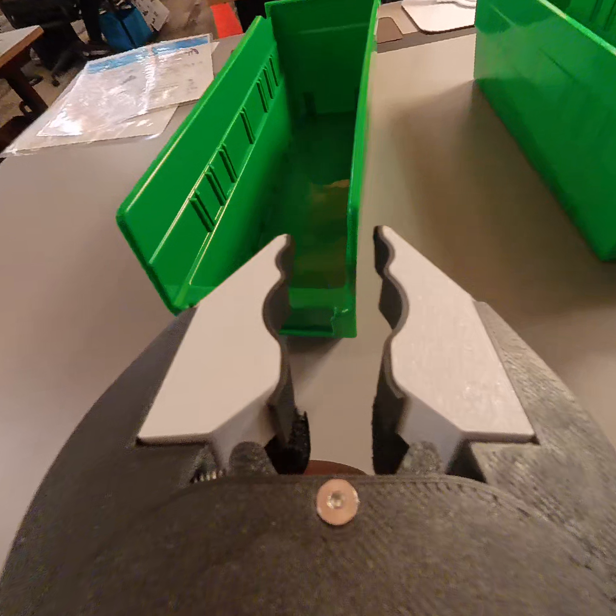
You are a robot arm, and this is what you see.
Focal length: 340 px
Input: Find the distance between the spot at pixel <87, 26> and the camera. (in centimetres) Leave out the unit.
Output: 303.4
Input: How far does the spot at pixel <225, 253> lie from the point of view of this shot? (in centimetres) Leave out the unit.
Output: 22.4
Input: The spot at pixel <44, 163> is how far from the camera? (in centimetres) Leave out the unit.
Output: 41.2
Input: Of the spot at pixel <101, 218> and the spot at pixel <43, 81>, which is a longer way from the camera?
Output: spot at pixel <43, 81>
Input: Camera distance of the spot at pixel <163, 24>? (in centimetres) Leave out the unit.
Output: 358.1
